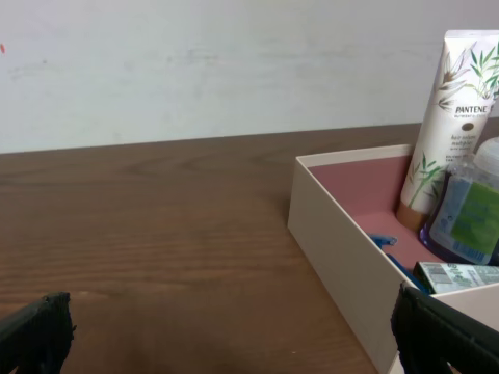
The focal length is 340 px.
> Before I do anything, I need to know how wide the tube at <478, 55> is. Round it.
0.06 meters.
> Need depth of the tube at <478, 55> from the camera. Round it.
0.30 meters.
